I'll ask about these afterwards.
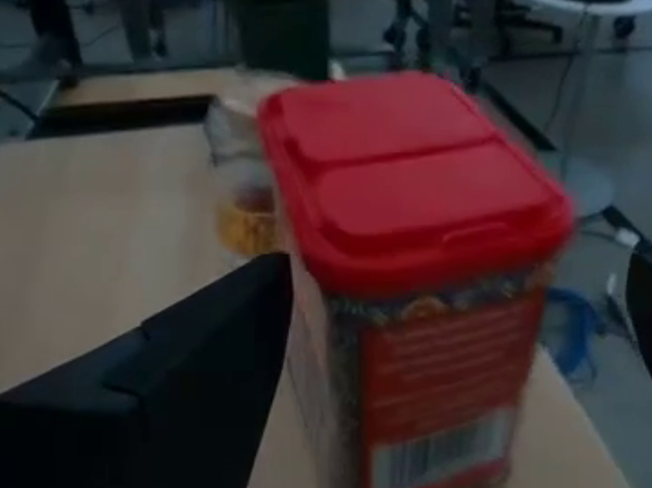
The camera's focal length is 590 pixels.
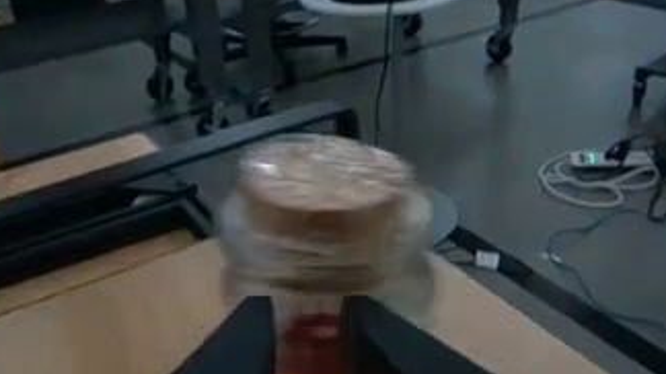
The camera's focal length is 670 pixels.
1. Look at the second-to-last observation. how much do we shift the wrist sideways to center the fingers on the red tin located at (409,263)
left 10 mm
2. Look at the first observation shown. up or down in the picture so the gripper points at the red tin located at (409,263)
up
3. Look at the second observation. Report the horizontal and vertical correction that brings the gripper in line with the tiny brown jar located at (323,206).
right 2 mm / up 20 mm
